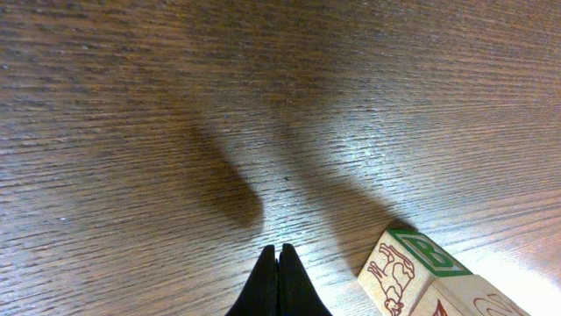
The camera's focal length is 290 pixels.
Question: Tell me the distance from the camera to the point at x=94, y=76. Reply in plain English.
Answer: Maybe 6.4 cm.

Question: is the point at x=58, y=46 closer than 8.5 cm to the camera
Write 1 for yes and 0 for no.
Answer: 1

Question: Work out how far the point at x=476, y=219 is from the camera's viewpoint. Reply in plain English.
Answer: Roughly 16.5 cm.

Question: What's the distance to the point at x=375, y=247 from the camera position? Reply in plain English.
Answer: Around 13.4 cm.

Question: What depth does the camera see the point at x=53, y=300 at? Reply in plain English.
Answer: Roughly 8.2 cm from the viewpoint.

